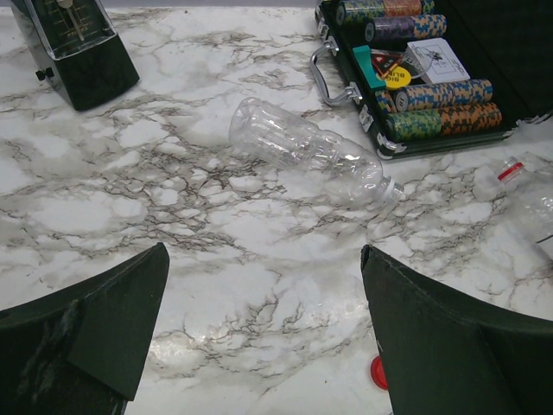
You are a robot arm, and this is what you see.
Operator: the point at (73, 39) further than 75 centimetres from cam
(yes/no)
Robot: No
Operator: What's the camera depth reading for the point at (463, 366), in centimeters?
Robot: Roughly 6.9 centimetres
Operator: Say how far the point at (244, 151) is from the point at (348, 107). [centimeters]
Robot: Roughly 17.2 centimetres
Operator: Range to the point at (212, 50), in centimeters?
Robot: Roughly 50.2 centimetres
